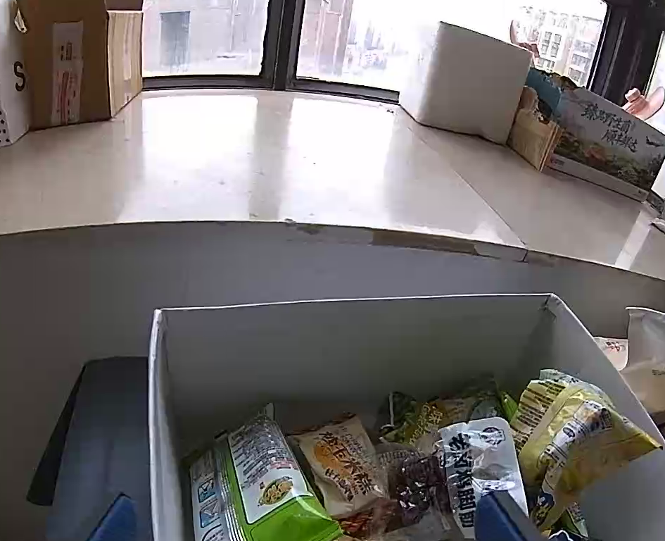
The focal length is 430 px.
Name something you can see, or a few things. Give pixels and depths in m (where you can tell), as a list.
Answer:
- white box (352, 349): 0.277 m
- green packet (245, 505): 0.182 m
- window ledge (245, 165)
- yellow bag (577, 434): 0.191 m
- dark desk (105, 448): 0.266 m

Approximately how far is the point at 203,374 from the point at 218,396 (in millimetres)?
25

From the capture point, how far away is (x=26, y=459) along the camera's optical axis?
39.3cm

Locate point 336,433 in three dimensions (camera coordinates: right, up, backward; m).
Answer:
(0.003, -0.102, -0.258)

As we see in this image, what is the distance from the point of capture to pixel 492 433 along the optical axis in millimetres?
219

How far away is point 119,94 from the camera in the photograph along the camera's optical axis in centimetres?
54.3

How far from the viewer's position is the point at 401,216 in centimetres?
34.8

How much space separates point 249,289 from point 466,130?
51.4cm

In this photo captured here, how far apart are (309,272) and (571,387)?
201mm

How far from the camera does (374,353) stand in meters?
0.284

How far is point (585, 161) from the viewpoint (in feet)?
2.108

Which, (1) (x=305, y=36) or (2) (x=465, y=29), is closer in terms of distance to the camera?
(2) (x=465, y=29)

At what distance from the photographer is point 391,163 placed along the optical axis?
46.2 centimetres

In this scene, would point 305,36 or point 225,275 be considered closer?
point 225,275

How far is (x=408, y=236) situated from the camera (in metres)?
0.327

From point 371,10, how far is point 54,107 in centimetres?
57.5

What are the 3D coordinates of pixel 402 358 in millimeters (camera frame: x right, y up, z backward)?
(49, -60, -294)

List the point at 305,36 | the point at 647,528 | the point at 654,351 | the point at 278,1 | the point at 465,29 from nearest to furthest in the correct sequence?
the point at 647,528
the point at 654,351
the point at 465,29
the point at 278,1
the point at 305,36
